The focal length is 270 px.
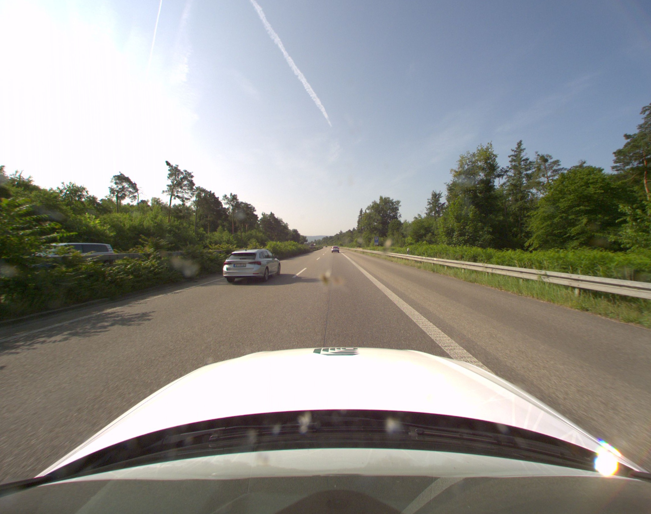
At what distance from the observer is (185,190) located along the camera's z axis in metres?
62.8

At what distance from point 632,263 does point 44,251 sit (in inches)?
587

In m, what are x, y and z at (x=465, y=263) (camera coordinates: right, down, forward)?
(6.41, 0.31, 12.30)

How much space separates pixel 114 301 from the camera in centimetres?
843

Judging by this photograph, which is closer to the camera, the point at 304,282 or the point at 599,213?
the point at 304,282

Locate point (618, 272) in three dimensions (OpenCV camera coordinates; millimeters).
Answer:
(7057, 370, 6399)

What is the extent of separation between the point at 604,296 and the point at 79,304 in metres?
13.0

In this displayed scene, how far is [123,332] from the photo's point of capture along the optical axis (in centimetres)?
511

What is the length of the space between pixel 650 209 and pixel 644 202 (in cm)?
115

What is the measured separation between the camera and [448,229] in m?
22.6

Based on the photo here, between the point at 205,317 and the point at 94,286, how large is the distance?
474cm

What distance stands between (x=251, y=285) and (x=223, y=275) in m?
1.20

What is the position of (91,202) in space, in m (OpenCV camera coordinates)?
(-50.64, -11.80, 59.67)

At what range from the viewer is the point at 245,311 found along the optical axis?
6.58 metres

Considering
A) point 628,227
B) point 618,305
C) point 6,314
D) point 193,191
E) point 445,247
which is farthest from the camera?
point 193,191

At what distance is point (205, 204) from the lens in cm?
7410

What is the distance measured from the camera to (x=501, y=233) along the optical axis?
46174 millimetres

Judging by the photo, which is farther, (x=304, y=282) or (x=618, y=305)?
(x=304, y=282)

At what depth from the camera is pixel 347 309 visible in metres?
6.52

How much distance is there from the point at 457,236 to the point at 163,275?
64.6 ft

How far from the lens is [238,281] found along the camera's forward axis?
9.77m

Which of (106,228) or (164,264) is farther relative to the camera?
(106,228)

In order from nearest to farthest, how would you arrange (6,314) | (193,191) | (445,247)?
(6,314), (445,247), (193,191)
